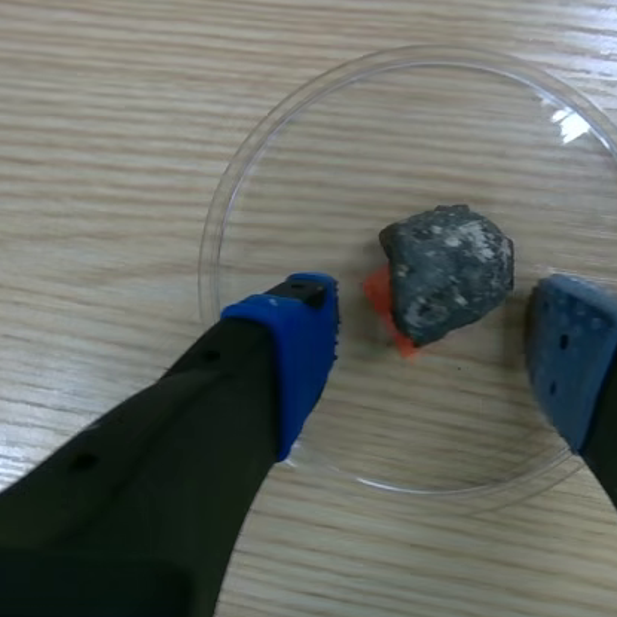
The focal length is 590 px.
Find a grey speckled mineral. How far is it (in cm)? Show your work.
Position in the image: (446, 271)
Endpoints: (412, 216), (466, 324)
Span in pixels = √((466 − 412)² + (324 − 216)²) = 121 px
Real span ≈ 2.1 cm
Depth = focal length × real span ÷ span in pixels = 590 × 2.1 ÷ 121 = 10.2 cm
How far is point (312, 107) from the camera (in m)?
0.12
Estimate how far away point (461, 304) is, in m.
0.10
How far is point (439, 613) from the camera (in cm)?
13.1
